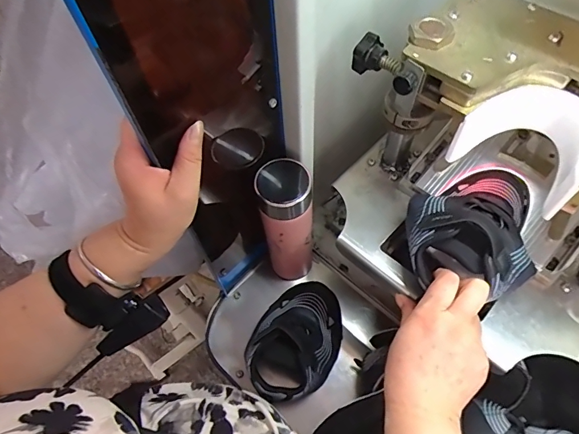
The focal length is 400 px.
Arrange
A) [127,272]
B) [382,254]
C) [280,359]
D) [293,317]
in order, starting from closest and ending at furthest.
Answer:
[127,272], [382,254], [280,359], [293,317]

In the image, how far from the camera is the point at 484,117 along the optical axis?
35.5 centimetres

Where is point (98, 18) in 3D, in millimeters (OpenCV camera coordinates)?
(-306, -318, 644)

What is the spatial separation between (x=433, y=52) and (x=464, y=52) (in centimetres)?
2.7

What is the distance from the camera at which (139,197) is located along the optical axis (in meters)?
0.322

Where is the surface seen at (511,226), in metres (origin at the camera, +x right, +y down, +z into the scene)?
(0.210, 0.009, 0.384)

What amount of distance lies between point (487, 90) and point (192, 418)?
14.51 inches

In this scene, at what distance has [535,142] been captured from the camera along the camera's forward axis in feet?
1.462

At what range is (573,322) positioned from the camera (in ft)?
1.317

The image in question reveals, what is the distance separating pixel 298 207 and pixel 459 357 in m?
0.210

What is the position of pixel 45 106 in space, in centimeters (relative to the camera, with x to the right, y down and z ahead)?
(-21.4, -9.7, 35.3)

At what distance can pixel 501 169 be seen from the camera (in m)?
0.449

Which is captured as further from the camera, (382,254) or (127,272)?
(382,254)

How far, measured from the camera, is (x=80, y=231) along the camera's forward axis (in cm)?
38.7

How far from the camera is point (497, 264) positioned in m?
0.363

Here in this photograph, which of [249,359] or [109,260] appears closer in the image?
[109,260]

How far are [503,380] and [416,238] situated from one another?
0.208 metres

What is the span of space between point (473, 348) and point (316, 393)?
0.263m

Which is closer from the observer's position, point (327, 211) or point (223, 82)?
point (223, 82)

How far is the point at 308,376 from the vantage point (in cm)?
50.0

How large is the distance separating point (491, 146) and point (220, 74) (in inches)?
14.84

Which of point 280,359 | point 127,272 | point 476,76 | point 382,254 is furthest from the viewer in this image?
point 280,359

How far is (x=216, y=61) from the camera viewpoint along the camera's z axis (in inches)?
22.10
